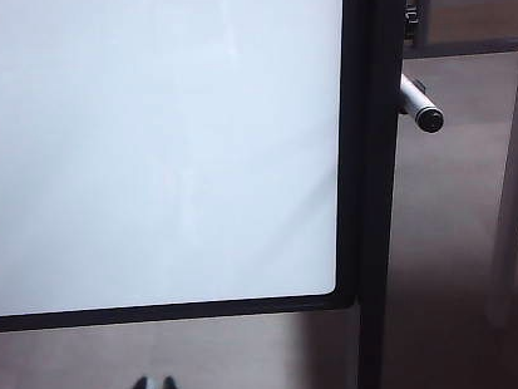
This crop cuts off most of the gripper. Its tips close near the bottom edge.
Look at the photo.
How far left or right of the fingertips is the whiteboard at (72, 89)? Left 9.4 cm
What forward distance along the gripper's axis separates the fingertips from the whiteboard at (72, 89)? About 30.3 cm
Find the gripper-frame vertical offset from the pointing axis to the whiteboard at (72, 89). Down 8.4 cm
